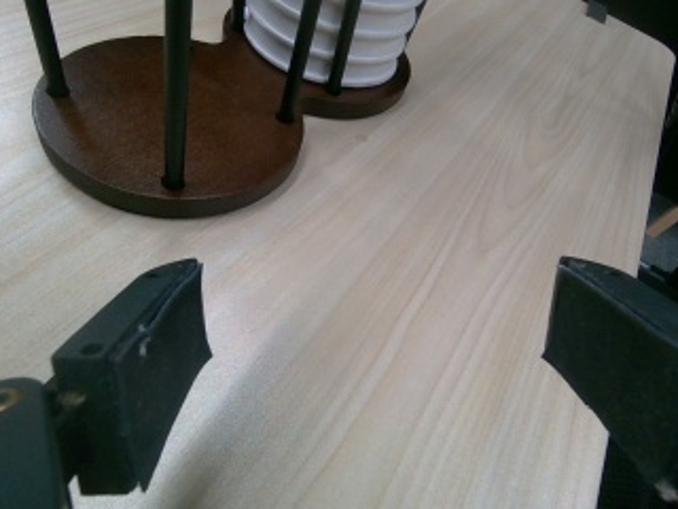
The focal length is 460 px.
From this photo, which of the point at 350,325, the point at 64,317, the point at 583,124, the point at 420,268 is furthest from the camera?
the point at 583,124

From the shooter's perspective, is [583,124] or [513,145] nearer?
[513,145]

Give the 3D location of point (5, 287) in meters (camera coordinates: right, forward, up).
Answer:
(-0.104, 0.141, -0.010)

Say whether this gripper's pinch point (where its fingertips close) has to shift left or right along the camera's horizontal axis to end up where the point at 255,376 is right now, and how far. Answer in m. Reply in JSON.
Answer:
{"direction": "left", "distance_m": 0.035}

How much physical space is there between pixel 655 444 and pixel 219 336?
120 millimetres

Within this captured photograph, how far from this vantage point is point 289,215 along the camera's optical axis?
19.1 cm

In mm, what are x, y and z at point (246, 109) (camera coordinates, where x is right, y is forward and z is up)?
(-41, 205, 65)

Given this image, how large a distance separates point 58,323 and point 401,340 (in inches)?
4.49

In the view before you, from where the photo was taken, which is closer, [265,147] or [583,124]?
[265,147]

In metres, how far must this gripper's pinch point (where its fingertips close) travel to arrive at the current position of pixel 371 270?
0.072

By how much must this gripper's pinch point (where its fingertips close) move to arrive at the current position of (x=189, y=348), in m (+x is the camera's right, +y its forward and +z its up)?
(-0.039, -0.020, -0.012)

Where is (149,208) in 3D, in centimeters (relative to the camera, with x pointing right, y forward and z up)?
(-6.9, 16.7, 1.7)

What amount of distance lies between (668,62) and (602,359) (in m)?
0.490

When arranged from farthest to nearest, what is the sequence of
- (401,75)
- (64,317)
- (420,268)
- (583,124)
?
1. (583,124)
2. (401,75)
3. (420,268)
4. (64,317)

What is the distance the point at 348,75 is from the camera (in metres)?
0.232

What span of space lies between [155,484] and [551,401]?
0.139 meters

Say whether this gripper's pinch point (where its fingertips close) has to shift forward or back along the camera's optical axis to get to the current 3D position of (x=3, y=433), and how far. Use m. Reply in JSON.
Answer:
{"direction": "back", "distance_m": 0.062}

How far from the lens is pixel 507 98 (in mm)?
305

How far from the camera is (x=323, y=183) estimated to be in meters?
0.207

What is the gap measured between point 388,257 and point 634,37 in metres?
0.434

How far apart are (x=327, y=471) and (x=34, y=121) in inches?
6.38

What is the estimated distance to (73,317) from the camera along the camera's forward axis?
0.465ft

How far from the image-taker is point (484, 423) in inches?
6.29

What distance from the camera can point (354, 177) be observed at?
21.6 centimetres

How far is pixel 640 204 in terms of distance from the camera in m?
0.274

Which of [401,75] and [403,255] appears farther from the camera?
[401,75]

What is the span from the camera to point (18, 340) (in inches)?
5.24
